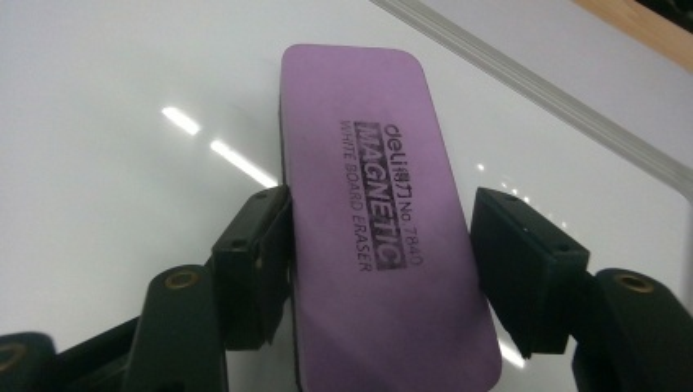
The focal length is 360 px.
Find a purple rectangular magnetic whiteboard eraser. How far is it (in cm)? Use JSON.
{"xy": [396, 334], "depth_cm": 7.9}
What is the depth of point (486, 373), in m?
0.08
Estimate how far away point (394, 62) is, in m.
0.12
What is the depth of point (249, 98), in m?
0.14
